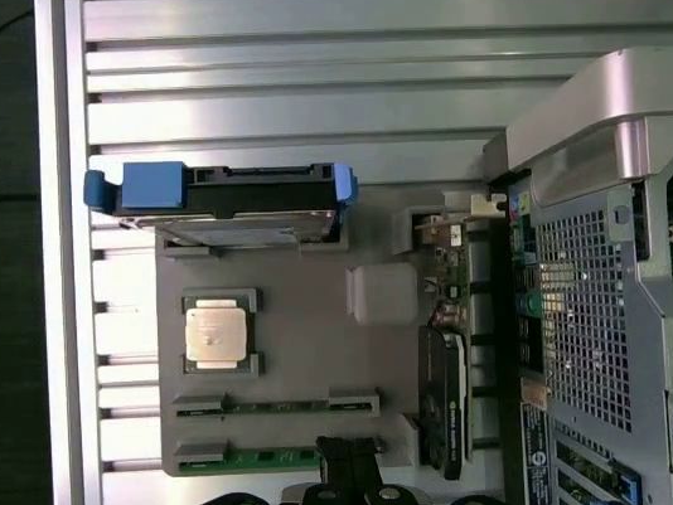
### At what distance from the camera does the spot at x=494, y=135 appear? Tell me briefly.
Close to 39.1cm.

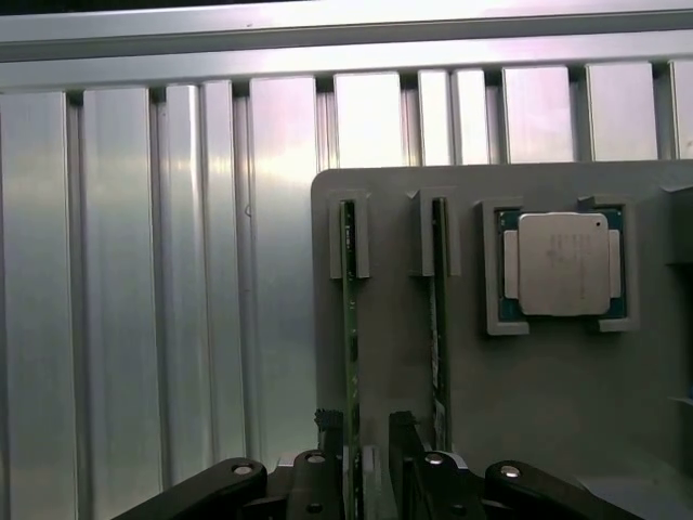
### At what distance from the camera does the spot at x=654, y=28 appear? Tell me briefly.
Close to 20.3cm.

